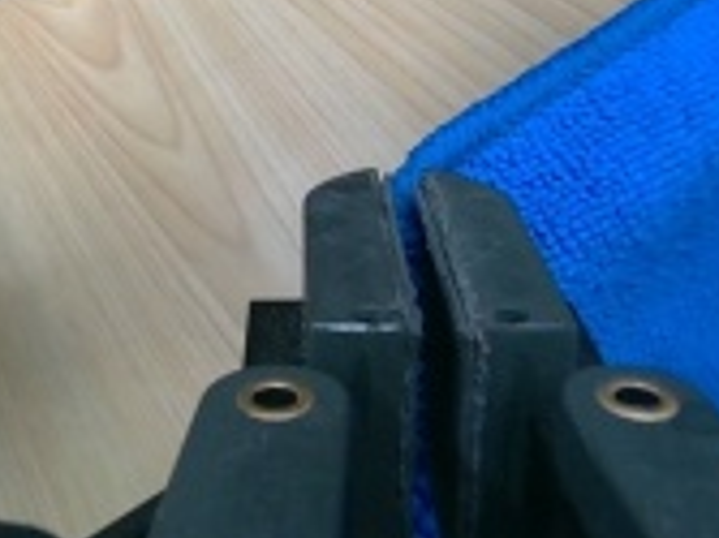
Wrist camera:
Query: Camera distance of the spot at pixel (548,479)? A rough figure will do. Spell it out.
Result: eight centimetres
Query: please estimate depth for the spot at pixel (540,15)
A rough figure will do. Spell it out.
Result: twenty-six centimetres
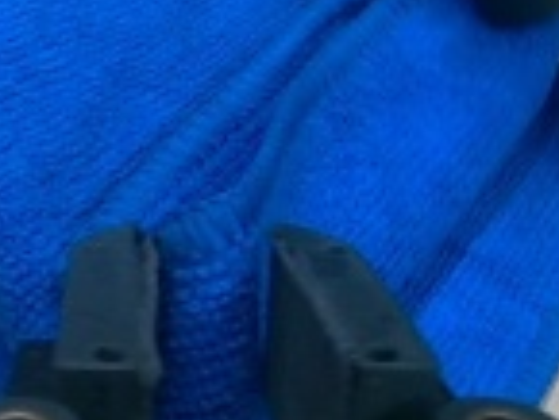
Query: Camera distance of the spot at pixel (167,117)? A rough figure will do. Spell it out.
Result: fifteen centimetres
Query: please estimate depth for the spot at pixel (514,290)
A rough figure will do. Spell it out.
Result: seventeen centimetres
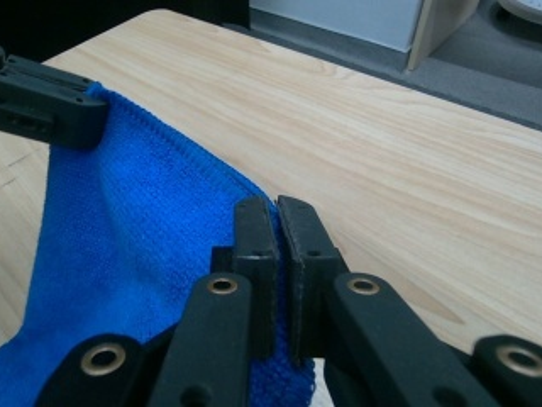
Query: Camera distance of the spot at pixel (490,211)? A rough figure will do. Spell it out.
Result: twenty-six centimetres
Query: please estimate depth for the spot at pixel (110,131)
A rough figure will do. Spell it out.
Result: fifteen centimetres
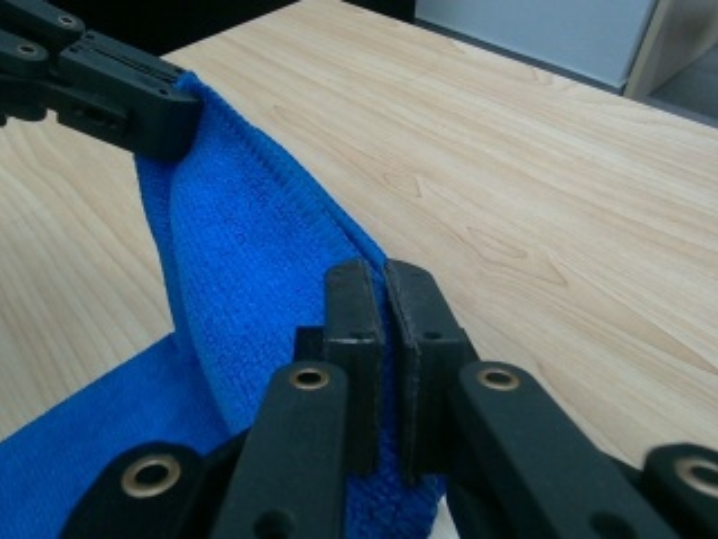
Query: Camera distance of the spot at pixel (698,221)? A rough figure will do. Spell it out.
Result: twenty-eight centimetres
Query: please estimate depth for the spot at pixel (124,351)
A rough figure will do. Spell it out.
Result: twenty-three centimetres
